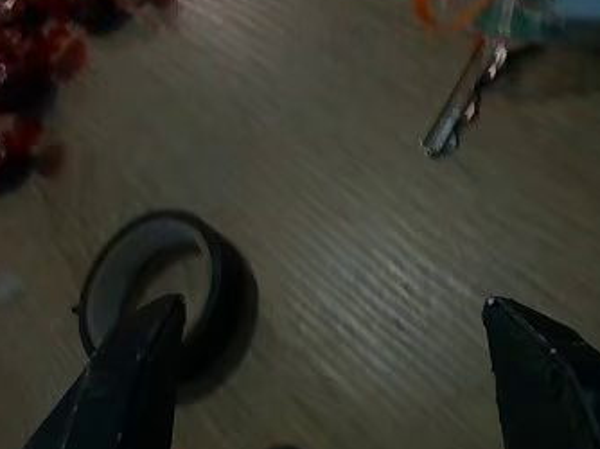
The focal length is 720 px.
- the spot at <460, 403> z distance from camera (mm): 149
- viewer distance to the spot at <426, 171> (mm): 180
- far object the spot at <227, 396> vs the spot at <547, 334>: spot at <227, 396>
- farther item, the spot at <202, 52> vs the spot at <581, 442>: spot at <202, 52>
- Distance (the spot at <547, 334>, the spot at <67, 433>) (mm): 61
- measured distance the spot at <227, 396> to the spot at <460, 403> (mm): 57
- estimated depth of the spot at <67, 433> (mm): 79
